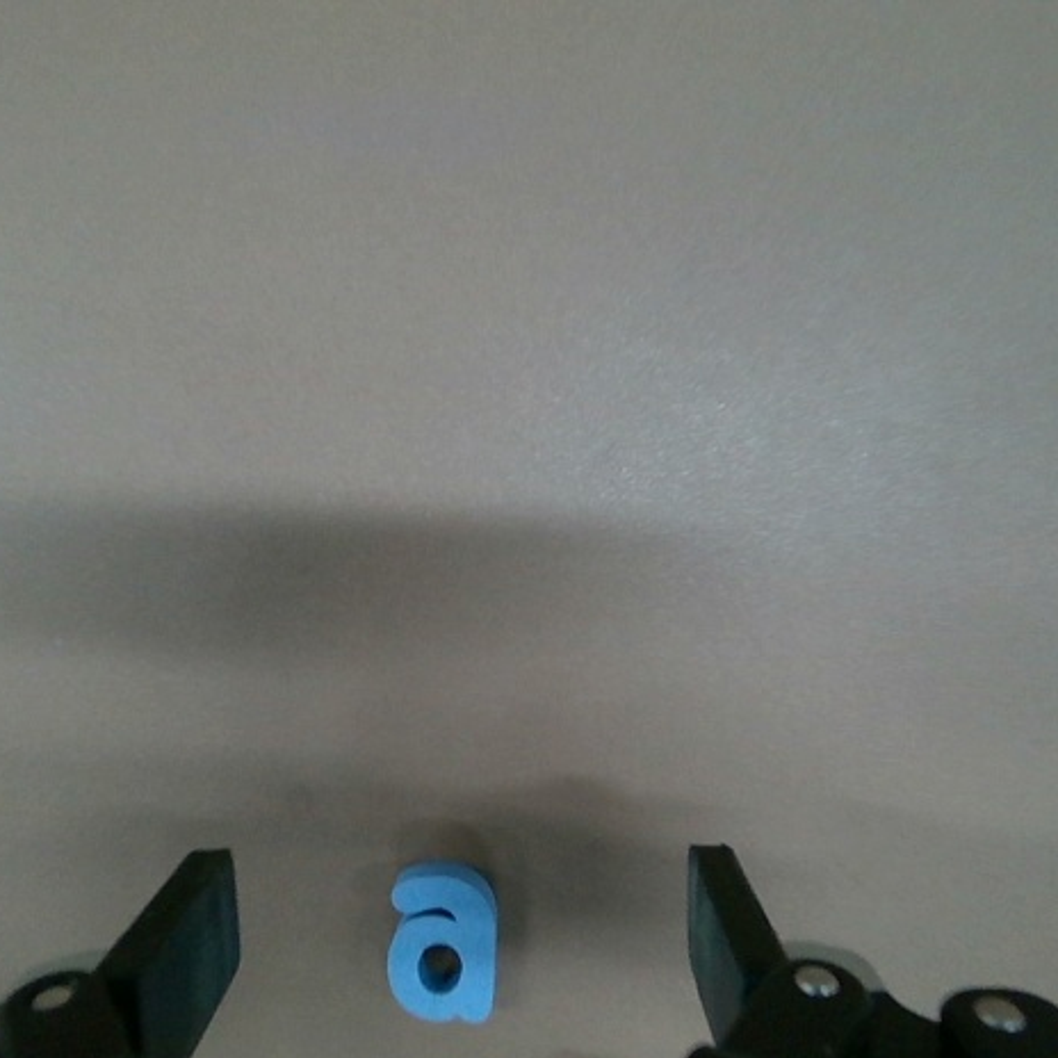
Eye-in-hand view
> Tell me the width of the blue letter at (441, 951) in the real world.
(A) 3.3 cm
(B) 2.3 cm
B
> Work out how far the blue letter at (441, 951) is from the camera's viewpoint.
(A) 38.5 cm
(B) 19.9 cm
B
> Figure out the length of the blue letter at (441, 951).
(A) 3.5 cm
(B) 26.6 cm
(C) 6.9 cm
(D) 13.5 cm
A
